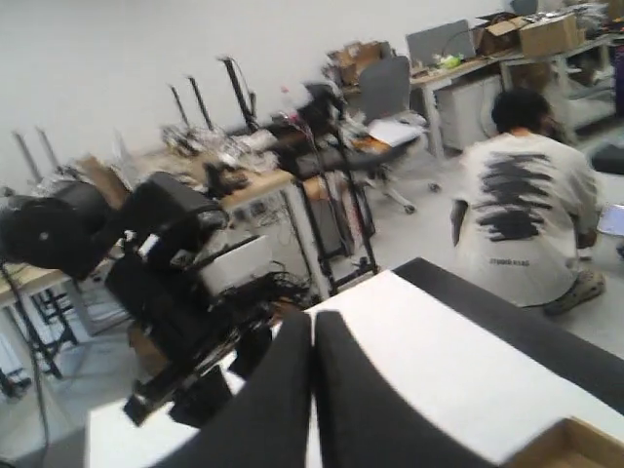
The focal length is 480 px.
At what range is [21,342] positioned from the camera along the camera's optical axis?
5.877 ft

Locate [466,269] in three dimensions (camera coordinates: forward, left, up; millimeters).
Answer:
(1712, -551, -207)

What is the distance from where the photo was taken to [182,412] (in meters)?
0.37

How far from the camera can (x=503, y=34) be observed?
11.149 ft

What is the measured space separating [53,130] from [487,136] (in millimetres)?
3366

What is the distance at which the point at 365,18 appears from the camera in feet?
14.16

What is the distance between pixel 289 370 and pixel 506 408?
0.59 metres

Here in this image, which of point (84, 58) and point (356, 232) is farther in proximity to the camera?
point (84, 58)

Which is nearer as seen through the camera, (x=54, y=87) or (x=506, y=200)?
(x=506, y=200)

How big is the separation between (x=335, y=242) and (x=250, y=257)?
2.39 m

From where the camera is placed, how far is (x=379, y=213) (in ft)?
10.54

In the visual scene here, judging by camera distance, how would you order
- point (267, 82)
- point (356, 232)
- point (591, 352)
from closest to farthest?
point (591, 352) → point (356, 232) → point (267, 82)

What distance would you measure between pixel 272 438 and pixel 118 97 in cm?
417.3

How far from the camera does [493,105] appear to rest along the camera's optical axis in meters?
1.83

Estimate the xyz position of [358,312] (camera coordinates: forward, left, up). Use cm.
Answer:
(87.2, -8.4, -18.4)

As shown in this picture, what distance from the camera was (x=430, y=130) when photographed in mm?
3636

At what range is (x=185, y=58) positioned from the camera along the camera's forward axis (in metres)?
3.93

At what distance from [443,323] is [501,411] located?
0.20 metres

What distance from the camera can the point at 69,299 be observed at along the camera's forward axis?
118.10 inches

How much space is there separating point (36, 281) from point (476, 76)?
318.1cm

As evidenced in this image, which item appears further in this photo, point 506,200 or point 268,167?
point 268,167

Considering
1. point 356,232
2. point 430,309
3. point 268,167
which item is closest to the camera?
point 430,309

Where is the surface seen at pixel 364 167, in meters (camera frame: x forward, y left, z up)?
(2.981, -0.324, 0.278)
